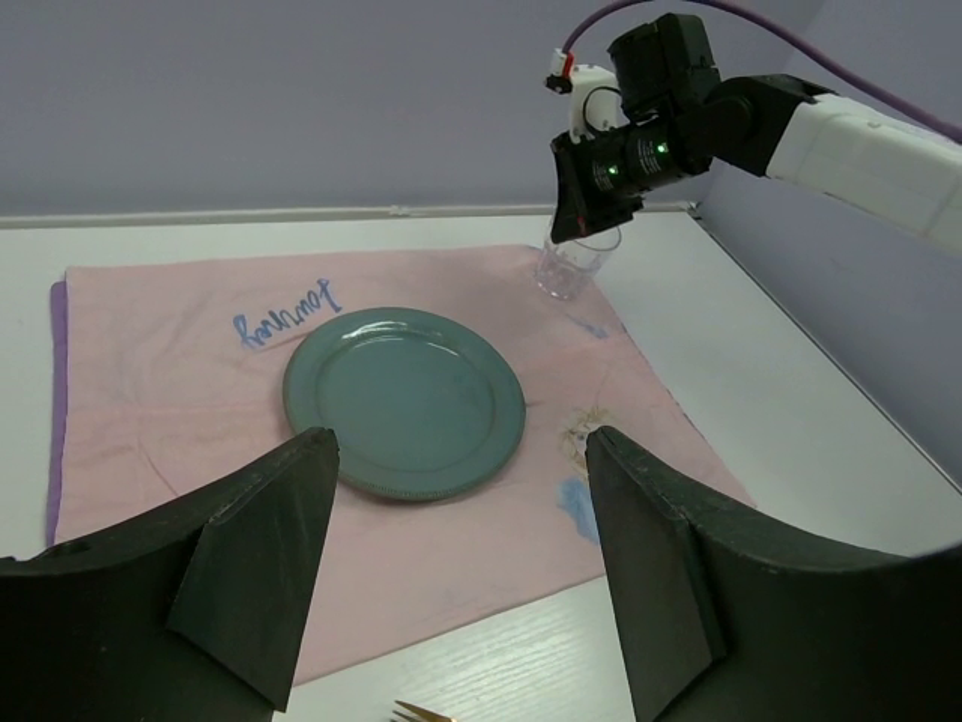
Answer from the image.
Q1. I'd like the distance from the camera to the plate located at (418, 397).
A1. The range from the camera to the plate is 21.4 in.

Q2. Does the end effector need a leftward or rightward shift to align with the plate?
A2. Relative to the end effector, the plate falls on the left.

